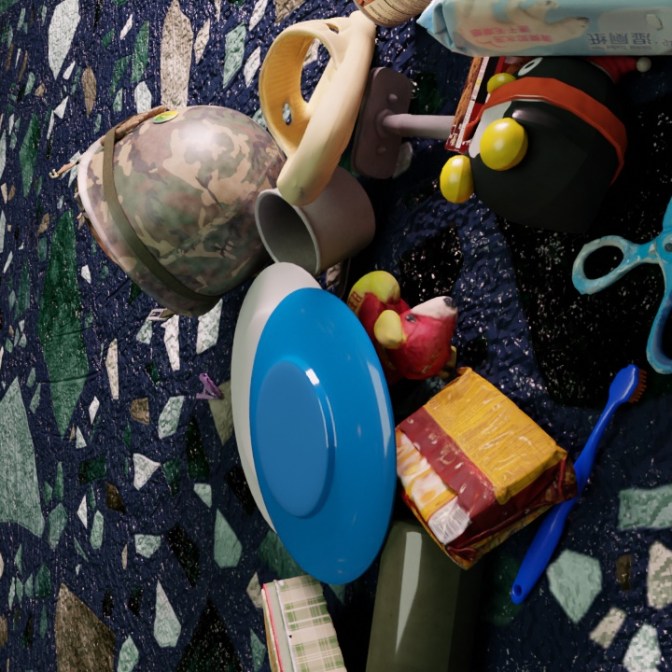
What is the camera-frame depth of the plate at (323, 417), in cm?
64.7
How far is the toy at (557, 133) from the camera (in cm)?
53.8
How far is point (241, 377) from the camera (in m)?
0.72
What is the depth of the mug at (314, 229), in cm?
73.1
